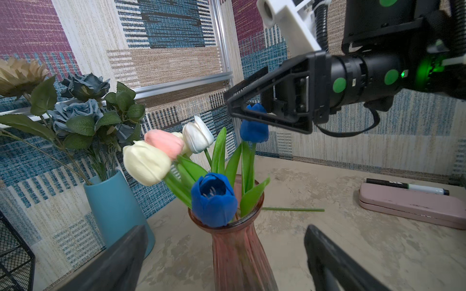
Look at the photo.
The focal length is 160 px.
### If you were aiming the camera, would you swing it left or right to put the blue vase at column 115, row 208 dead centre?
left

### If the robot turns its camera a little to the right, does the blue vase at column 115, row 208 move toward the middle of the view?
no

